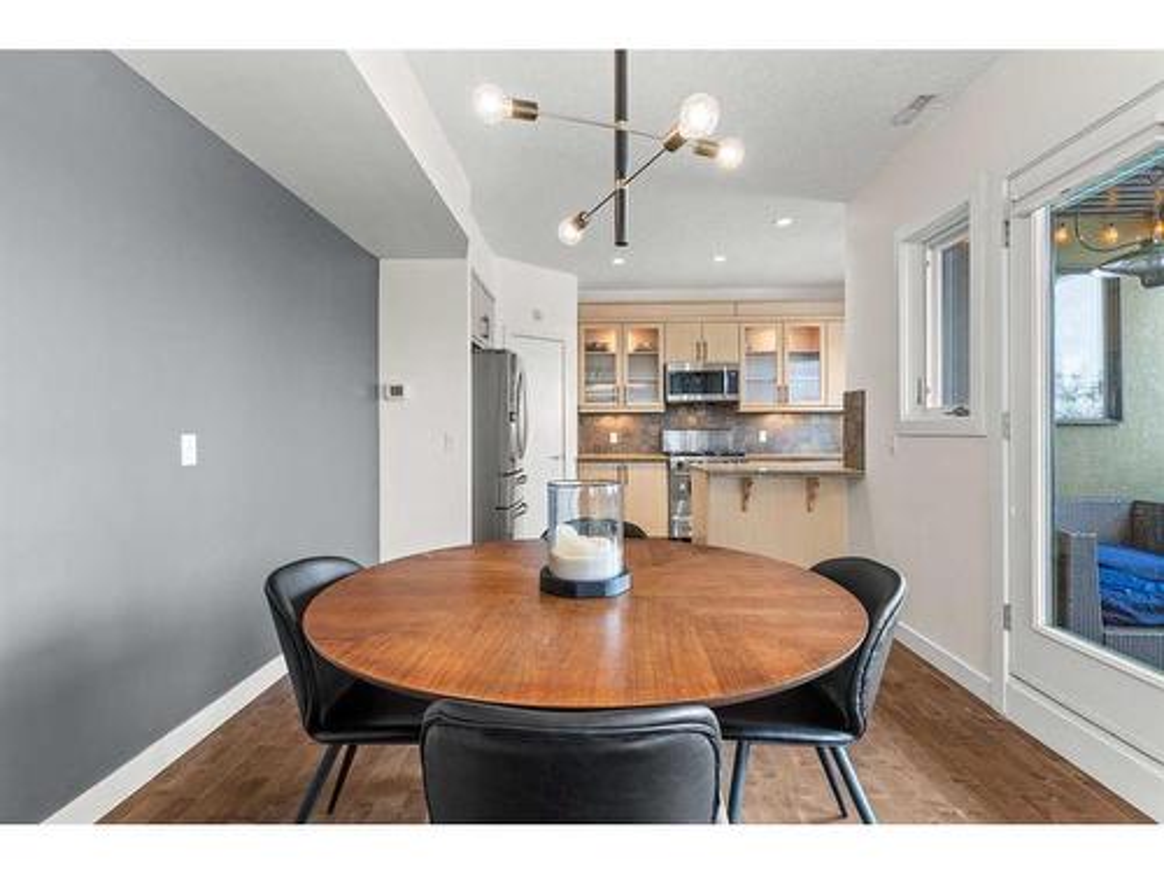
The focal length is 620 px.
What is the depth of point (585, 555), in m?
1.401
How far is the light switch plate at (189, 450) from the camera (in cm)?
207.7
